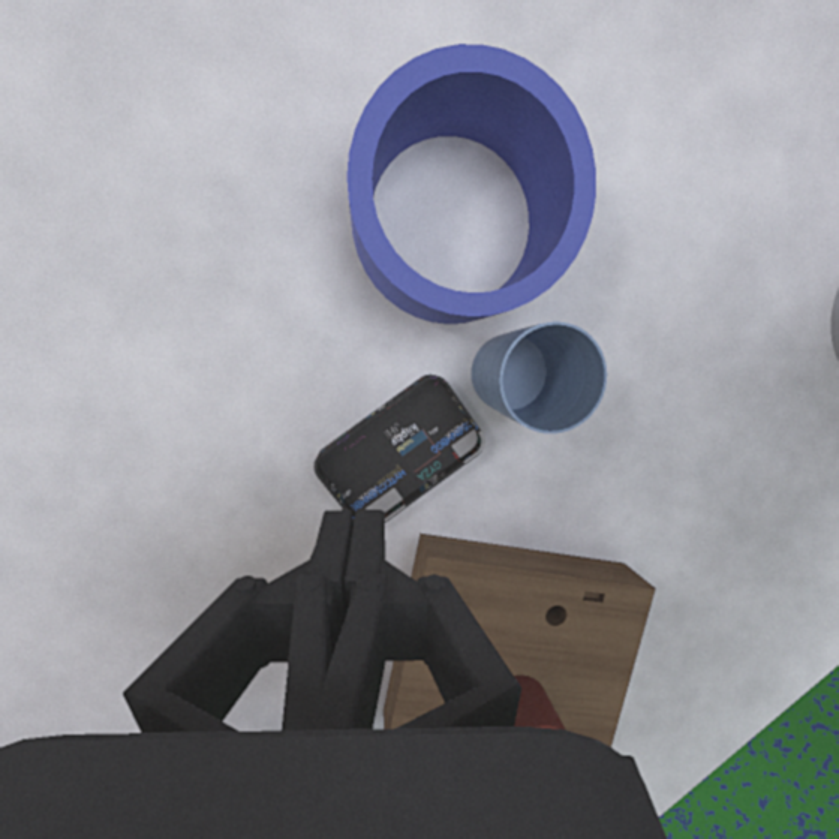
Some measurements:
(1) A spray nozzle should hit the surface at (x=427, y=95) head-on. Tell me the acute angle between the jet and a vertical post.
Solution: about 90 degrees
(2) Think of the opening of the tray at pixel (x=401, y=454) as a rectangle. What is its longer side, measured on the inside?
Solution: about 7.3 centimeters
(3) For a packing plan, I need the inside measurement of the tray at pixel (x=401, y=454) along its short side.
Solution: about 4.3 centimeters
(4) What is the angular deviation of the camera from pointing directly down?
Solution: about 11 degrees
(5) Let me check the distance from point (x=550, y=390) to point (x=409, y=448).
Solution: about 7.4 centimeters
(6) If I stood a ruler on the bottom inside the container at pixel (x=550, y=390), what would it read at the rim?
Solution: about 5.3 centimeters
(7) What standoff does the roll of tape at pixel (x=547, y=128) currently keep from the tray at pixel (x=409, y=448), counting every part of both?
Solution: about 2.5 centimeters
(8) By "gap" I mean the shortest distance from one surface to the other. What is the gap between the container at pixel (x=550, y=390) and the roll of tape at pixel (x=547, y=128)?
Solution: about 0.9 centimeters
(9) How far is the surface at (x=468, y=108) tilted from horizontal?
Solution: about 90 degrees
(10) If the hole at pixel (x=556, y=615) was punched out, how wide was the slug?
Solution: about 1.1 centimeters
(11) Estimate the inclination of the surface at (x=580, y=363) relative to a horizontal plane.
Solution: about 88 degrees
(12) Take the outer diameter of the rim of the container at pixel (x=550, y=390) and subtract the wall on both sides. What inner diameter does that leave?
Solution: about 4.1 centimeters
